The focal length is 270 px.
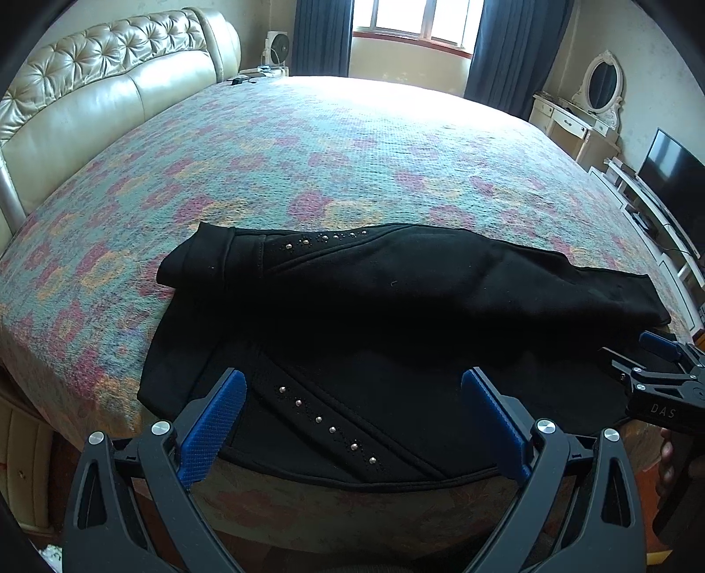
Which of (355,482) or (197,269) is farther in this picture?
(197,269)

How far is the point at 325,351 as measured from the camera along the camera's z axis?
0.208m

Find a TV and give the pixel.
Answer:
(674,176)

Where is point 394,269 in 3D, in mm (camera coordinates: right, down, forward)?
(36, -23, 232)

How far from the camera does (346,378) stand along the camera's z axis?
19.6 cm

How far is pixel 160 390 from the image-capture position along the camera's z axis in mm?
160

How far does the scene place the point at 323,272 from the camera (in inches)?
8.53

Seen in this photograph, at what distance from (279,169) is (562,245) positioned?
0.473m

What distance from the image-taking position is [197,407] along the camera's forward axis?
0.078 m

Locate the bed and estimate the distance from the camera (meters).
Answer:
(331,146), 0.451 meters

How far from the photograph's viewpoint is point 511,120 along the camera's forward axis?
1.035 meters

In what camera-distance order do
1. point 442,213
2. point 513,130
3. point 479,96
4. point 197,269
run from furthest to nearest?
point 479,96
point 513,130
point 442,213
point 197,269

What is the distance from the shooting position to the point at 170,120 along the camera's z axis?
648 mm

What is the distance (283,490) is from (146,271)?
26.6 centimetres

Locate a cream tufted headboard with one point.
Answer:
(88, 88)

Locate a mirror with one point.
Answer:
(591, 110)

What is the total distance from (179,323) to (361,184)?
0.951 feet

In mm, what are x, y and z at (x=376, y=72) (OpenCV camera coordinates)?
(263, -2441, 2210)

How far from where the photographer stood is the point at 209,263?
20.9 centimetres

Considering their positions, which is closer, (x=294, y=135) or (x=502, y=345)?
(x=502, y=345)

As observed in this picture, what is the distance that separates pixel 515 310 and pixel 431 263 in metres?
0.094
